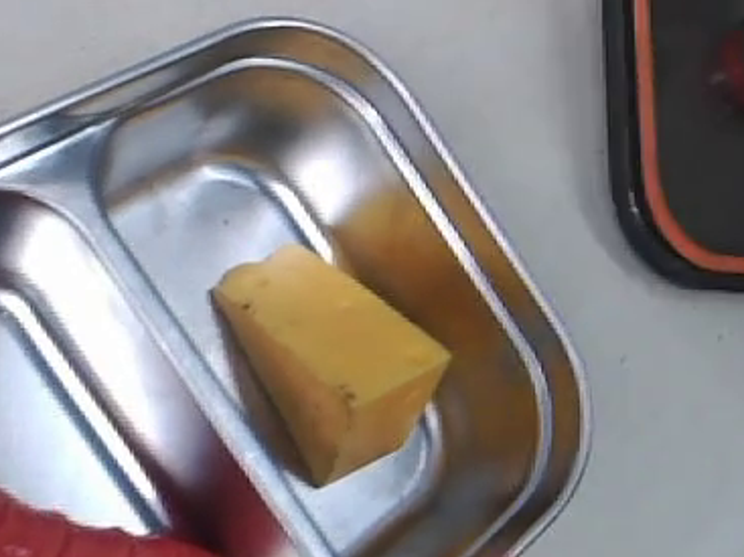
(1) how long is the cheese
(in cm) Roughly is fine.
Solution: Roughly 7 cm.
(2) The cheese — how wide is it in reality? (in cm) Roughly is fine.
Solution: Roughly 4 cm.
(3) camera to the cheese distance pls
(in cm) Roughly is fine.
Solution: Roughly 27 cm.
